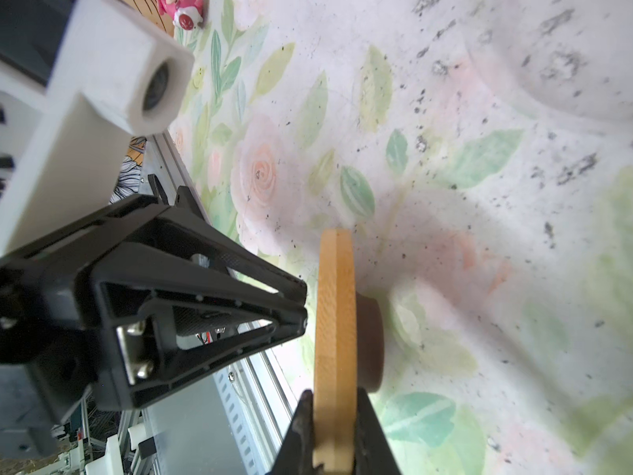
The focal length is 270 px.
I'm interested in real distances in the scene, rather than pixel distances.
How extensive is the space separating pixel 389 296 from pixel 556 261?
7.5cm

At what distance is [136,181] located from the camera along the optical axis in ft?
1.796

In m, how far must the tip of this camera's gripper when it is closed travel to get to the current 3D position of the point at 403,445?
0.085

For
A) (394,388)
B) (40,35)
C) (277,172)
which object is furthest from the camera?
(277,172)

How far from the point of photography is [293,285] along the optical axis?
143 mm

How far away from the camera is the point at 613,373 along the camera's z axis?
8.3 cm

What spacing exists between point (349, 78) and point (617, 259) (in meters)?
0.152

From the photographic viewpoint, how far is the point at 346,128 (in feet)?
0.552

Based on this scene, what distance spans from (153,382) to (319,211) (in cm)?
12.5

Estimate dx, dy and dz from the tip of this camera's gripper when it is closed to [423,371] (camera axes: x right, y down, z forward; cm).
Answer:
(5.0, 1.0, 4.0)

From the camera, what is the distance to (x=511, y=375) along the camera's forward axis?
0.104 m

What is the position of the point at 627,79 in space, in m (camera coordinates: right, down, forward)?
(0.100, -0.048, 0.082)

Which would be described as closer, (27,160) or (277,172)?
(27,160)

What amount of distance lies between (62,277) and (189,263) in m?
0.037

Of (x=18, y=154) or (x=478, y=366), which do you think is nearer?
(x=18, y=154)

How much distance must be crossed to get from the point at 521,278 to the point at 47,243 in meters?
0.180

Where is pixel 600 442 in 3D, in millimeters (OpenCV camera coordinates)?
(101, 68, 84)

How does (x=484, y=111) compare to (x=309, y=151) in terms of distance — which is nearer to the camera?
(x=484, y=111)

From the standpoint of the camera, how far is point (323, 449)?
71 millimetres

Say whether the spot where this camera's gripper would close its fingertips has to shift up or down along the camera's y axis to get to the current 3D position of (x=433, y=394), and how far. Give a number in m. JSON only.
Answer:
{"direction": "down", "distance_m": 0.020}

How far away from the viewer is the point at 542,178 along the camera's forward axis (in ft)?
0.320

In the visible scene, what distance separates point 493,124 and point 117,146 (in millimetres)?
153

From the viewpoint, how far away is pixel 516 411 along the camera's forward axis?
0.103 m

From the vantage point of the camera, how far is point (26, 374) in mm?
86

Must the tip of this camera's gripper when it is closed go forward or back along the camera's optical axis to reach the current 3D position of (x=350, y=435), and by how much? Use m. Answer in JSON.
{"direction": "back", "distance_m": 0.020}

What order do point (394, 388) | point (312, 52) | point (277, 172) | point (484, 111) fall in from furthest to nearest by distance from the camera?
point (277, 172) → point (312, 52) → point (394, 388) → point (484, 111)

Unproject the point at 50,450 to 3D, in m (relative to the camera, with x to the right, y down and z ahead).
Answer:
(-0.092, 0.069, 0.095)
